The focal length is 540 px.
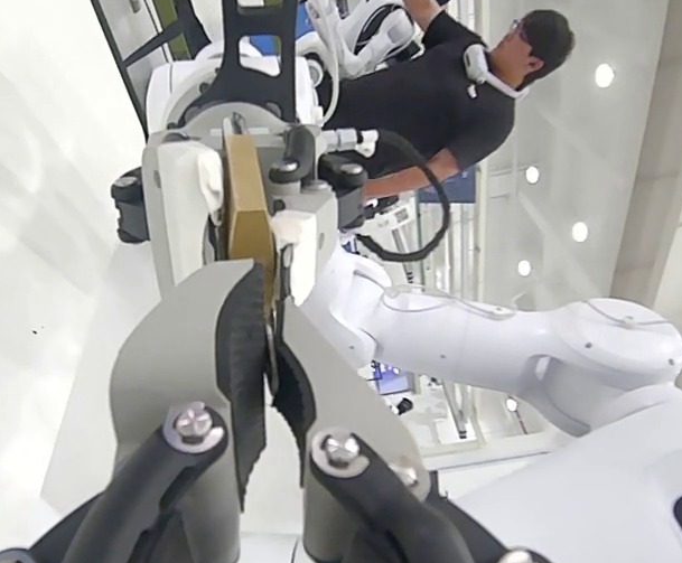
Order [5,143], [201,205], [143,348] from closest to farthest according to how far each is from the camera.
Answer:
[143,348] < [201,205] < [5,143]

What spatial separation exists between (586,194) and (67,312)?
18.263 feet

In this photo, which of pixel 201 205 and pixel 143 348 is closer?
pixel 143 348

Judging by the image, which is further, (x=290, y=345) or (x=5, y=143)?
(x=5, y=143)

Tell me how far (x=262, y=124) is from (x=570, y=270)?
5.917 meters

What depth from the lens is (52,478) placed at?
327 millimetres

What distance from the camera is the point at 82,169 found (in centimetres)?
46.4

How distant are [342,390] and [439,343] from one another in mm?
489

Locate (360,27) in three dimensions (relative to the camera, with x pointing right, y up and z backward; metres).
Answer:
(0.085, 1.160, -2.511)

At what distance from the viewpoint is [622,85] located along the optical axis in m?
4.535

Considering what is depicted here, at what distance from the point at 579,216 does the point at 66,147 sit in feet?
18.457

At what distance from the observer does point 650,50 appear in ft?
13.590

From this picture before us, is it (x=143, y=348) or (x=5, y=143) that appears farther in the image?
(x=5, y=143)

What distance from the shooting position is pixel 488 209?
6251mm

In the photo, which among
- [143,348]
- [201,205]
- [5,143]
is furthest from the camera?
[5,143]

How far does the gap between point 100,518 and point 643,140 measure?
520.0cm

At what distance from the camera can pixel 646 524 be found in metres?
0.341

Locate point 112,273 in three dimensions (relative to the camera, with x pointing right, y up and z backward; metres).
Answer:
(-0.215, 0.008, -0.486)

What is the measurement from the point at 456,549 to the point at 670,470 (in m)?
0.361

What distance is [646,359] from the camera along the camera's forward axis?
1.670 ft

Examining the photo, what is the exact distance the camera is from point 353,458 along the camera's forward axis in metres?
0.084

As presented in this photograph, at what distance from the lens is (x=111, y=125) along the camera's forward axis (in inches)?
21.74

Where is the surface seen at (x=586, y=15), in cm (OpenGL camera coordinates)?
(205.2, 223.1, -473.1)
